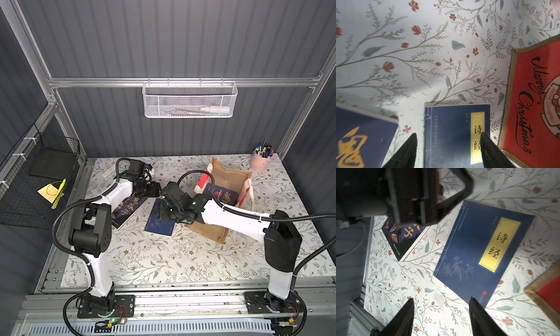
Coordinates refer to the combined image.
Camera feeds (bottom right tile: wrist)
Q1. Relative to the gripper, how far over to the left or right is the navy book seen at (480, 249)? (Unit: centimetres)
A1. My estimate is 7.8 centimetres right.

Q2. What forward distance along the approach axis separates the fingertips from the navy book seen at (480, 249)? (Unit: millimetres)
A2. 120 millimetres more.

